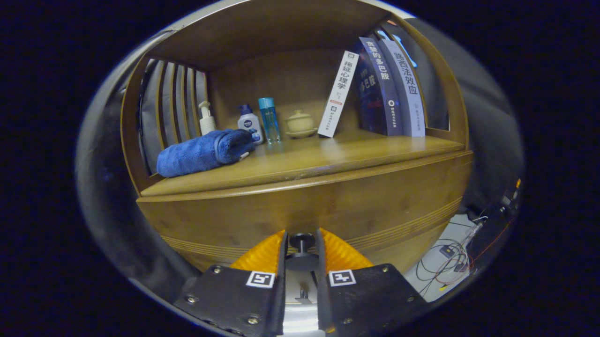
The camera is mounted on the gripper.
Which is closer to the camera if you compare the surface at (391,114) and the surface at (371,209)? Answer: It looks like the surface at (371,209) is nearer.
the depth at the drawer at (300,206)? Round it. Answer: 0.14m from the camera.
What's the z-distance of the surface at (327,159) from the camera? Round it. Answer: Approximately 0.16m.
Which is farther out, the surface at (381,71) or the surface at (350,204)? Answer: I'd go with the surface at (381,71).
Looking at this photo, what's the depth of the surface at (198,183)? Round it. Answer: 0.15m or so.
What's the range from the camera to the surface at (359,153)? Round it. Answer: 0.16m.
